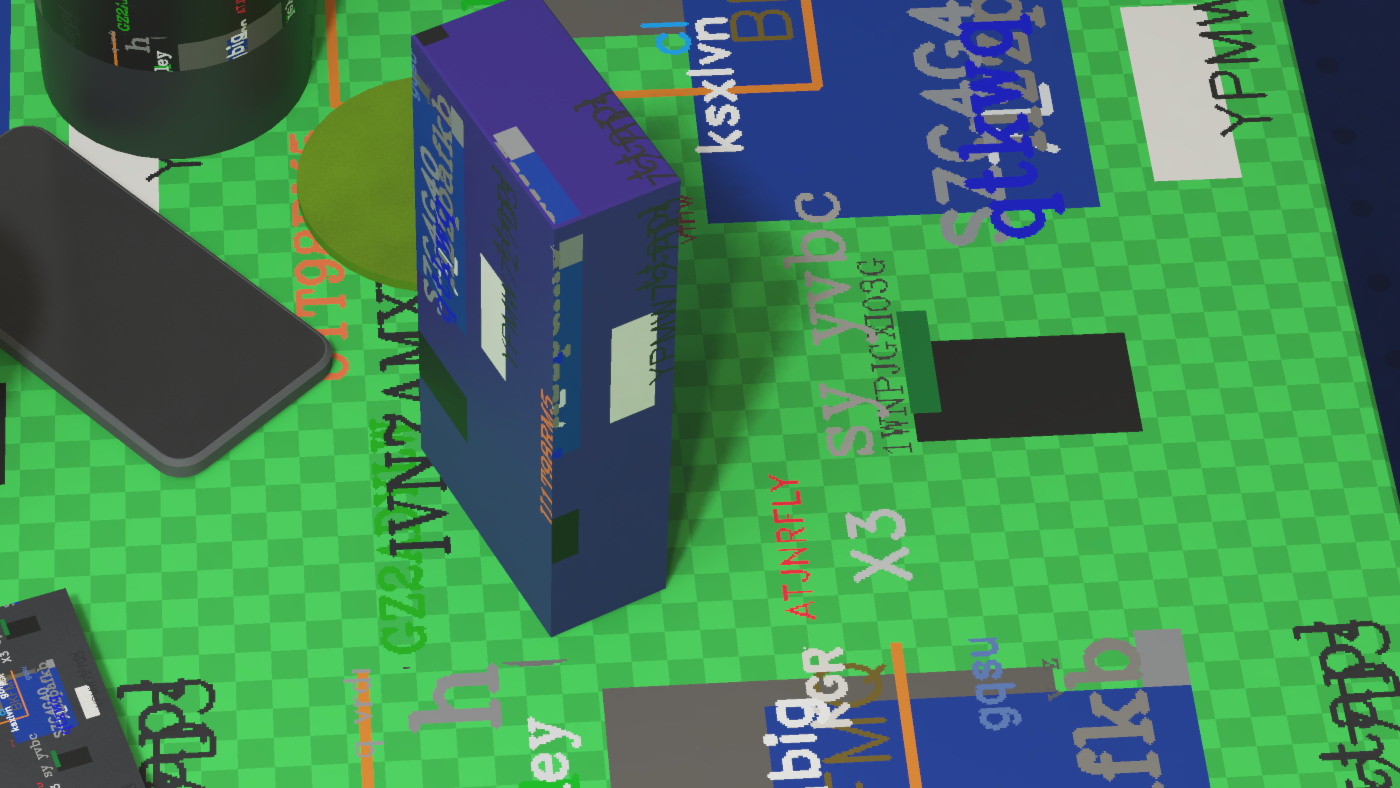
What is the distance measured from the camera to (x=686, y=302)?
1.497m

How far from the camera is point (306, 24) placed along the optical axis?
1.537m

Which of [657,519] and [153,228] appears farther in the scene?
[153,228]

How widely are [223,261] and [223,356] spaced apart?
41 mm

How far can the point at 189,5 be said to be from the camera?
1480mm

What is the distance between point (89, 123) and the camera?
1.530 metres

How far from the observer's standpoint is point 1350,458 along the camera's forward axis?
4.799 feet

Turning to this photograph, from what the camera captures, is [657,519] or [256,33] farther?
[256,33]

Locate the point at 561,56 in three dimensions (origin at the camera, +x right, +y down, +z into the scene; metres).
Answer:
(-0.038, -0.093, 1.315)

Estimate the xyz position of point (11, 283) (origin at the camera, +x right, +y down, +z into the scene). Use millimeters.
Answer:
(-214, -34, 1483)

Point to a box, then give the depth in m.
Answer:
[544, 309], 1.304 m

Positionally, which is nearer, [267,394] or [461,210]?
[461,210]

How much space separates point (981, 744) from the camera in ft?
4.553

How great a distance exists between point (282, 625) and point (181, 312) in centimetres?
12.2

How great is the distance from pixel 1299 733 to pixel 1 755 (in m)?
0.376

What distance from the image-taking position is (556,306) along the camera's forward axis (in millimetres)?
1297

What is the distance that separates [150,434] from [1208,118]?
0.365 m

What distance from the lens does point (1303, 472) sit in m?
1.459
